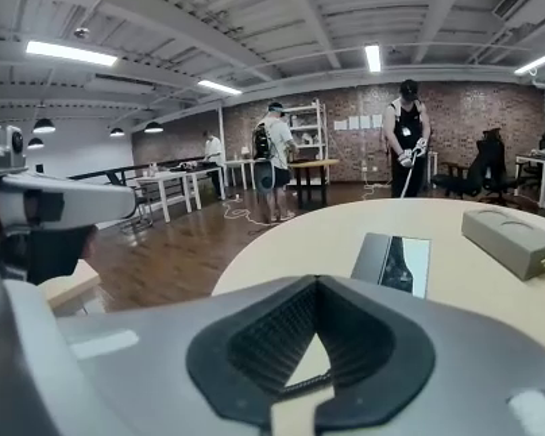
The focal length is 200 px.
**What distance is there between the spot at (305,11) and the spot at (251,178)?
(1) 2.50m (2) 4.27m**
(2) 4.27m

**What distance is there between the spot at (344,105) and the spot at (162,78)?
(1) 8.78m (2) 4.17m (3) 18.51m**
(2) 4.17m

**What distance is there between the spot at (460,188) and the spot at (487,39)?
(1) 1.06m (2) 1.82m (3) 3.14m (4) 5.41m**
(3) 3.14m

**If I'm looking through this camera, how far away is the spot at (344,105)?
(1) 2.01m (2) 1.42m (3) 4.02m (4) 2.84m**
(3) 4.02m

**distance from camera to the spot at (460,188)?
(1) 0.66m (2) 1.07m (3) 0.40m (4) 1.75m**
(4) 1.75m

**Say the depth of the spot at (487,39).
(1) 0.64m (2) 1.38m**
(2) 1.38m

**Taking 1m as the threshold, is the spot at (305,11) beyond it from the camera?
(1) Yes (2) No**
(1) Yes

